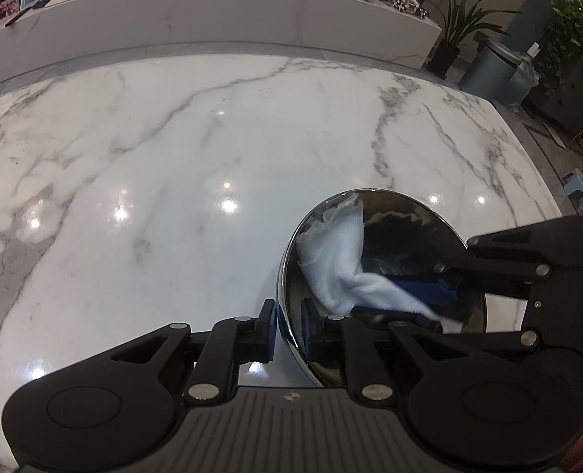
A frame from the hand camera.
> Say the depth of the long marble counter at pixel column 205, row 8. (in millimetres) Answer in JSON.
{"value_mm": 899}
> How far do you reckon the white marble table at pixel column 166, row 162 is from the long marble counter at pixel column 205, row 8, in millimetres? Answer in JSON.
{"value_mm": 1118}
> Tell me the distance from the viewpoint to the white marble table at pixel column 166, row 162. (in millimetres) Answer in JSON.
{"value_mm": 233}
